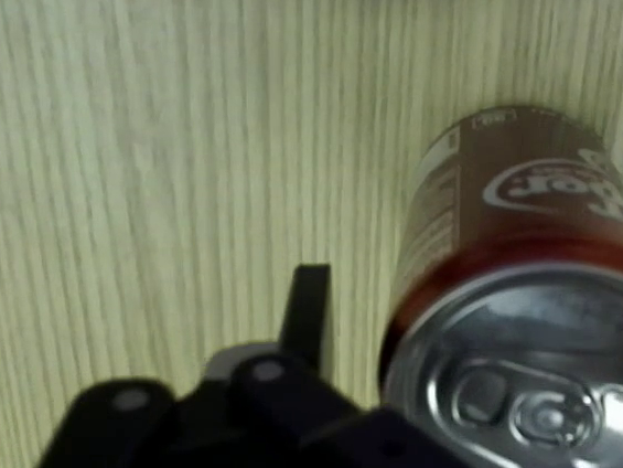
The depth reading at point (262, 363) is 12.0 cm.
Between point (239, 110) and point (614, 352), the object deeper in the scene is point (239, 110).
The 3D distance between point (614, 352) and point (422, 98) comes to 10.9 cm.
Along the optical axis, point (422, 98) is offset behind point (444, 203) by 5.6 cm.
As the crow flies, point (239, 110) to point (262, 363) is 12.1 cm.
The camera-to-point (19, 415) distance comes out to 27.9 cm.
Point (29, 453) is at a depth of 28.4 cm.
